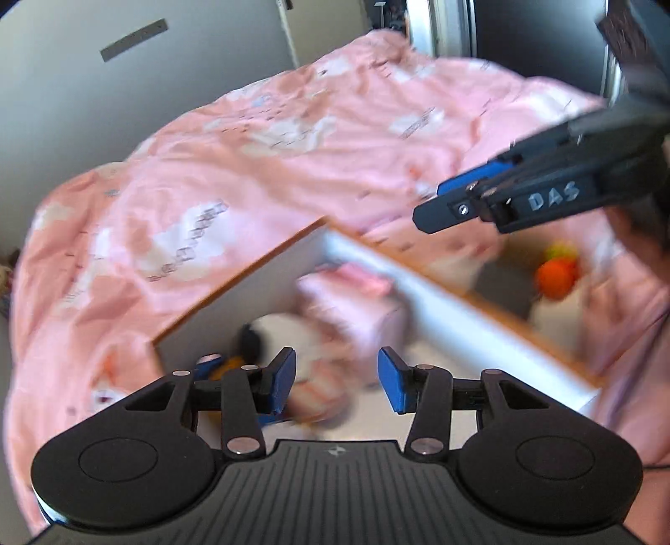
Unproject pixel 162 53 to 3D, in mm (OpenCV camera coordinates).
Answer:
(-1009, -1322, 1244)

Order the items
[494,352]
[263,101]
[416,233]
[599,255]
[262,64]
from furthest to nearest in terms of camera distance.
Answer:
[262,64] → [263,101] → [416,233] → [599,255] → [494,352]

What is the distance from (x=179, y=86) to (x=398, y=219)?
5.879 ft

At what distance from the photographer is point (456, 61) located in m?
0.810

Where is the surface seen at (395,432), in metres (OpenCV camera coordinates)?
(0.050, 0.127, 0.239)

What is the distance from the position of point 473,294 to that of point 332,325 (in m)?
0.155

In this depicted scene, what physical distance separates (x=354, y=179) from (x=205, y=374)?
0.372 meters

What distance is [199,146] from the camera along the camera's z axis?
0.561m

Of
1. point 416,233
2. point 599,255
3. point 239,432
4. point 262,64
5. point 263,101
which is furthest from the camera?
point 262,64

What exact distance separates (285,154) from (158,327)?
38.7cm

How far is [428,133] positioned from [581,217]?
371mm

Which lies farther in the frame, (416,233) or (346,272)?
(416,233)

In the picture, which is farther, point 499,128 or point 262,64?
point 262,64

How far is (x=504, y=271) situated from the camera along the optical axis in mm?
322

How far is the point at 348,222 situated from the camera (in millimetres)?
443

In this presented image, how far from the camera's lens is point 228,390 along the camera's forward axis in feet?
0.279

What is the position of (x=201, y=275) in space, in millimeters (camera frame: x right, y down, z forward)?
(-199, -8, 433)

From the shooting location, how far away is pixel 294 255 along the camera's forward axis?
0.304 meters

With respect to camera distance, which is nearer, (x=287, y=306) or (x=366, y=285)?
(x=366, y=285)

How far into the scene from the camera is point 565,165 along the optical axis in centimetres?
8.7

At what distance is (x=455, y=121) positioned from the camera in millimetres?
561

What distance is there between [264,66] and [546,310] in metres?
2.162

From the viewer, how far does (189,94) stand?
1.511 m
